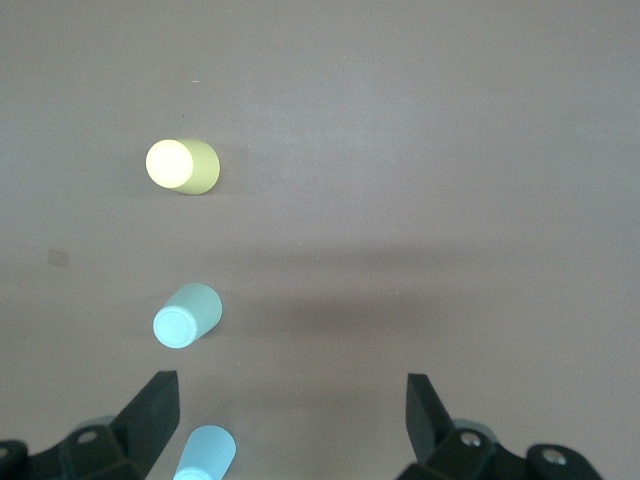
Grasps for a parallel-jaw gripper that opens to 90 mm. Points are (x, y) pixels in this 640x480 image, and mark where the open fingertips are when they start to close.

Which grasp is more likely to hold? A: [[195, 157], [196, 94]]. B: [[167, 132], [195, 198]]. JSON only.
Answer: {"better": "B", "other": "finger_hits_object"}

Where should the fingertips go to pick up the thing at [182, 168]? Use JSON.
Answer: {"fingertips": [[180, 198], [185, 131]]}

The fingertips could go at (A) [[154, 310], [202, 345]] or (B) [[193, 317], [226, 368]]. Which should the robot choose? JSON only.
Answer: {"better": "A", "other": "finger_hits_object"}

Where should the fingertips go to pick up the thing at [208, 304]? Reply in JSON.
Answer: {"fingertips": [[164, 293], [208, 339]]}

